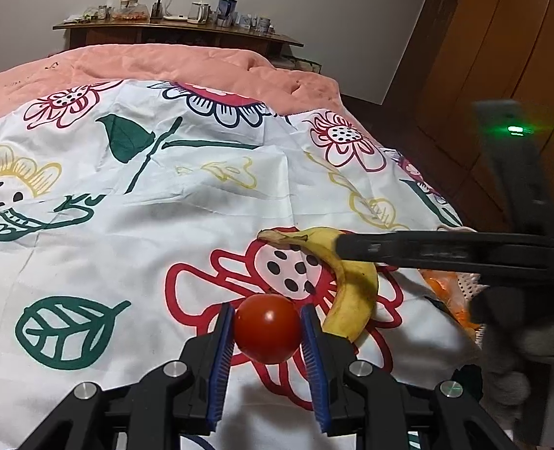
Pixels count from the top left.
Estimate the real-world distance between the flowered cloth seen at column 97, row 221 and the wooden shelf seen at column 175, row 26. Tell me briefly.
About 224.4 cm.
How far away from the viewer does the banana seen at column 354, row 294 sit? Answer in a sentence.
Its depth is about 20.0 cm.
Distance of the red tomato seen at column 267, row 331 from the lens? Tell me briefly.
Close to 10.6 cm.
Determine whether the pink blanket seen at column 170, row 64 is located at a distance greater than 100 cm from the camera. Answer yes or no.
no
